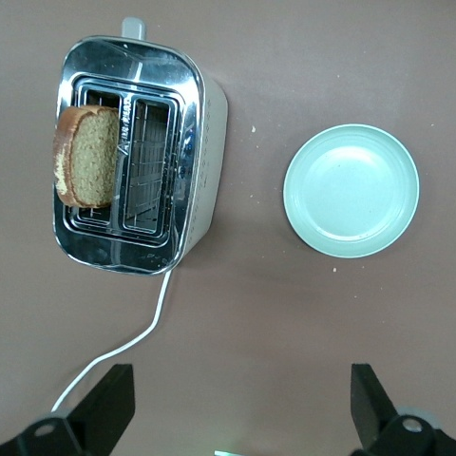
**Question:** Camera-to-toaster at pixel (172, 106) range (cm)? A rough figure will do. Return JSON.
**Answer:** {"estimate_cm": 37}

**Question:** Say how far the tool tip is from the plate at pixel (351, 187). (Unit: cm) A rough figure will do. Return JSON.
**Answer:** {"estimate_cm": 44}

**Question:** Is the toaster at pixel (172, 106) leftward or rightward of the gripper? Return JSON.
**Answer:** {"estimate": "left"}

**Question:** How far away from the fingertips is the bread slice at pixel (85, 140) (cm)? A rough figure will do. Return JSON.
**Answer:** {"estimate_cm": 30}

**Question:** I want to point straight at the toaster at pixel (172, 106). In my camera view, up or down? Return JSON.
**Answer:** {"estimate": "up"}

